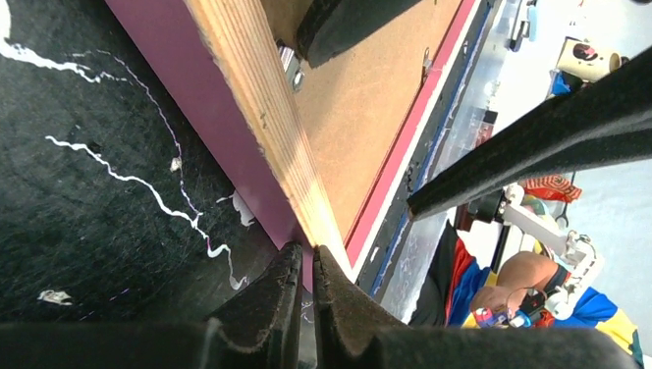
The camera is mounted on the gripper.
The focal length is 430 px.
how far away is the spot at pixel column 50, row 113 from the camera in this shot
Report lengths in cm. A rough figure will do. 7 centimeters.
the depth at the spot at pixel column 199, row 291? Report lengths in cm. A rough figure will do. 12 centimeters.
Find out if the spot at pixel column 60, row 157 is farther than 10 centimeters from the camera No.
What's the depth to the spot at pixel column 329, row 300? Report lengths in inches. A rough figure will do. 4 inches.
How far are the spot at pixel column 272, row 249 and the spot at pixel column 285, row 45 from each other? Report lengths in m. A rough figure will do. 0.08 meters.
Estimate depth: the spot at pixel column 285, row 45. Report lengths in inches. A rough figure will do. 5 inches.
